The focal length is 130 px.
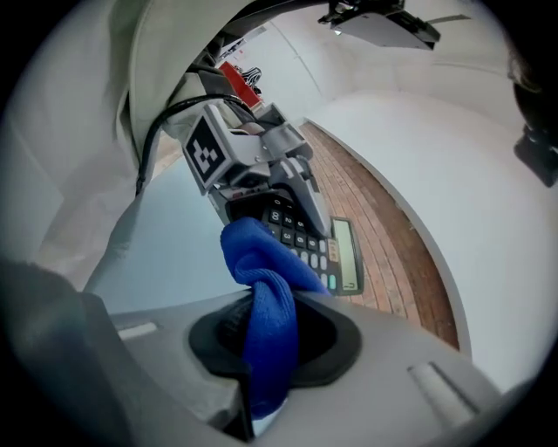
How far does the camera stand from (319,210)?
0.496ft

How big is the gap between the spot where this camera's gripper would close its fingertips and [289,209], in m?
0.09

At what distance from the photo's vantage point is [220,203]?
0.14m

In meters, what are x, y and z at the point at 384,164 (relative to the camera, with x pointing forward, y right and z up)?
(0.718, 0.717, 0.397)

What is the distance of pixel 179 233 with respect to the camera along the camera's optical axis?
11.73 inches

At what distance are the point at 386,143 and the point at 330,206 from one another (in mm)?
733

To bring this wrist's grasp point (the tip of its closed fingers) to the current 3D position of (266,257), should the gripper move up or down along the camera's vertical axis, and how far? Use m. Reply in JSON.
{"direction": "up", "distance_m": 0.025}

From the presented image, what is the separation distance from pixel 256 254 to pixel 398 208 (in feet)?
3.06

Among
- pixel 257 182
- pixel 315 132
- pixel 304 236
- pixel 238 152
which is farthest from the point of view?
pixel 315 132

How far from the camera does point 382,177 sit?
71.3cm

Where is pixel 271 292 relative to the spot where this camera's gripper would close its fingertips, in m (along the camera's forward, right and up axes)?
(-0.019, 0.001, 0.003)

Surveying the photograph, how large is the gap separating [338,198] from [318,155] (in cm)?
87.6

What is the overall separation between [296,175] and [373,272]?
68.8 centimetres

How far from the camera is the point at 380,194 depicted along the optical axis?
0.77m

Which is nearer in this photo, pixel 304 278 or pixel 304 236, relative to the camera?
pixel 304 278

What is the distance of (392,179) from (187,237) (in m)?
1.02

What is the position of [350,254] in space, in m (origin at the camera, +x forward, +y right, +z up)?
(0.169, 0.098, -0.045)

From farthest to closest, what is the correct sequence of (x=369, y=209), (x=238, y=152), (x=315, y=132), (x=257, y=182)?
(x=315, y=132) → (x=369, y=209) → (x=257, y=182) → (x=238, y=152)

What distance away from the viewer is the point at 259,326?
73 millimetres

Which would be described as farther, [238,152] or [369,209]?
[369,209]

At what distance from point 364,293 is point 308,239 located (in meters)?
0.62

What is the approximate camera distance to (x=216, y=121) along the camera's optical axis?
8.2cm

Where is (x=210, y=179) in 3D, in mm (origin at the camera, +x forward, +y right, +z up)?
(111, -65, 40)

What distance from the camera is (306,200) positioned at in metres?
0.15

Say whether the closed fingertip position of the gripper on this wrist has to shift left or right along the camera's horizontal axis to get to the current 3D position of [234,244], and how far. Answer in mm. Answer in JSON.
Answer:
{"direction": "left", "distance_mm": 31}

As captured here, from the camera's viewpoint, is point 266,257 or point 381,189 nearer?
point 266,257

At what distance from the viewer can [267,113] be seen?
0.15 metres
